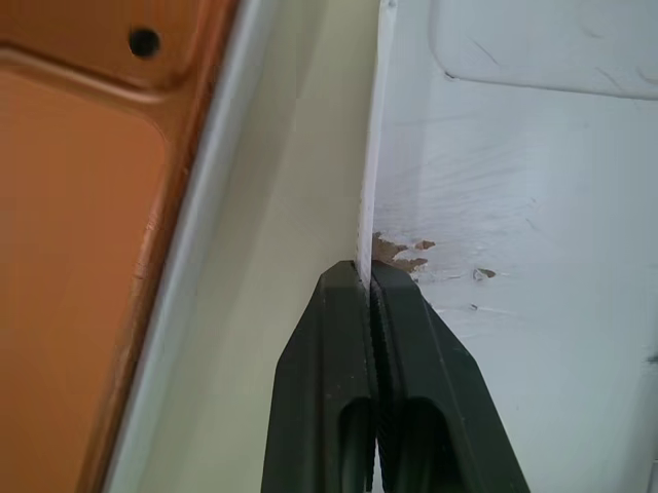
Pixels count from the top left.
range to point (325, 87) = 11 cm
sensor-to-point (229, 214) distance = 11 cm
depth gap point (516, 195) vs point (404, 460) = 4 cm
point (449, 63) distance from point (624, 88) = 5 cm
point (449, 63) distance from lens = 10 cm
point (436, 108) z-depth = 10 cm
